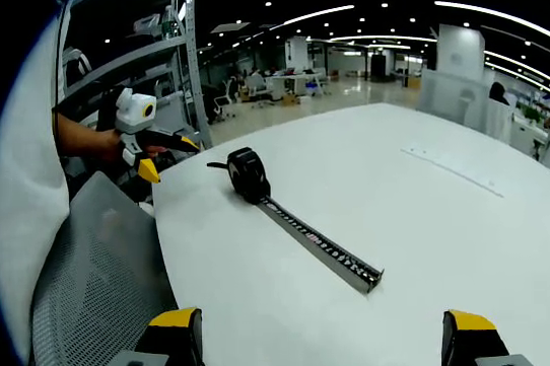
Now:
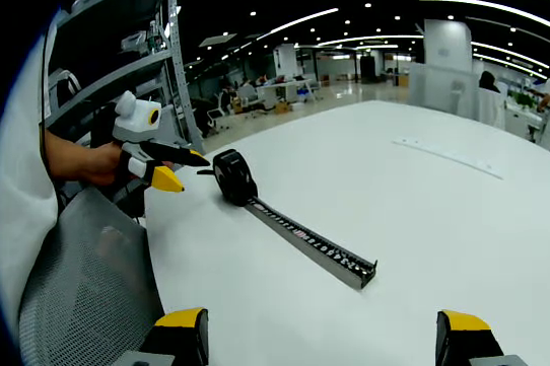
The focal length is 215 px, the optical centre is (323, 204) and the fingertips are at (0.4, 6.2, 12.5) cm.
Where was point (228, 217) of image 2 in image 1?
[239, 213]
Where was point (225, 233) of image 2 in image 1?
[238, 230]
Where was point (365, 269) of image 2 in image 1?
[372, 276]
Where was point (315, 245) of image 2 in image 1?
[326, 250]
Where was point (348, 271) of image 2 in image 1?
[357, 276]
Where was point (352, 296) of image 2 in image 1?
[358, 300]
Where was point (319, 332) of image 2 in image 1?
[323, 334]
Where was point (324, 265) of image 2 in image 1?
[334, 269]
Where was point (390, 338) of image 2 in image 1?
[391, 340]
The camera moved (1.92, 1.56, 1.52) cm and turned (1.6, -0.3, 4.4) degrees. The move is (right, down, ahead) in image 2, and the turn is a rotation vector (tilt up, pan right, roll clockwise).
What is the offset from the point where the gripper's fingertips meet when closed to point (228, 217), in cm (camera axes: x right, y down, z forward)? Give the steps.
Match in image 1: (239, 213)
Lens distortion: too large to triangulate
Estimated depth ≈ 32.4 cm
Right of the camera ≈ -15.4 cm
Down from the camera ≈ 2.1 cm
From the fingertips = (right, down, depth) − fingertips = (-15.4, 2.1, 32.4) − (0.4, 6.2, 12.5) = (-15.8, -4.1, 19.9) cm
Between the fingers? no
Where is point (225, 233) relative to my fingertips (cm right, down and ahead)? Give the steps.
Match in image 1: (238, 230)
Lens distortion: too large to triangulate
Estimated depth ≈ 29.1 cm
Right of the camera ≈ -14.4 cm
Down from the camera ≈ 4.3 cm
From the fingertips = (right, down, depth) − fingertips = (-14.4, 4.3, 29.1) − (0.4, 6.2, 12.5) = (-14.8, -1.9, 16.6) cm
Between the fingers? no
